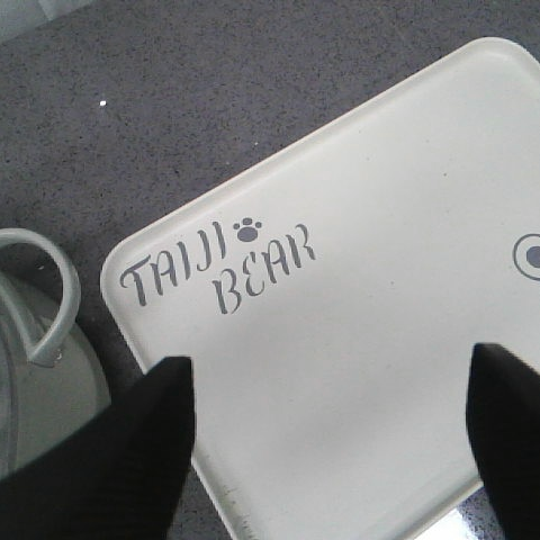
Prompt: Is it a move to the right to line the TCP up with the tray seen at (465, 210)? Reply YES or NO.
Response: YES

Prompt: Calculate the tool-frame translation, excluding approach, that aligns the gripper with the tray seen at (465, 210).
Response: right by 0.107 m and down by 0.056 m

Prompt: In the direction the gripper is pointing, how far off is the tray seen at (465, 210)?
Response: 0.292 m

